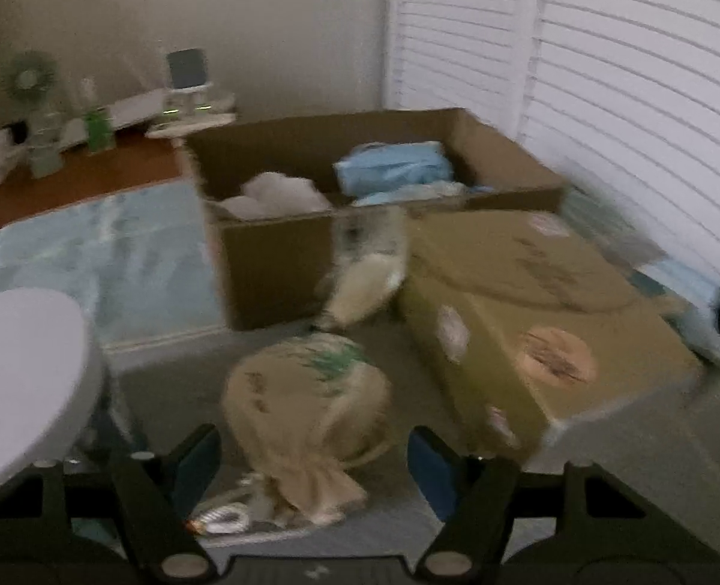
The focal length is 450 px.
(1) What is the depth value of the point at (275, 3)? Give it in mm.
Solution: About 751mm from the camera.
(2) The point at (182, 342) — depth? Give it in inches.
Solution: Its depth is about 8.8in.
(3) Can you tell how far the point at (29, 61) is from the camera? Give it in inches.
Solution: About 18.4in from the camera.
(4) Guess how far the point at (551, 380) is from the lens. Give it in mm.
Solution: I'd say 137mm.
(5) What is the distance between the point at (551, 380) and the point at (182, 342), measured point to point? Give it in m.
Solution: The distance is about 0.180m.
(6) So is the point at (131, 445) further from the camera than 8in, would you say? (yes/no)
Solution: no
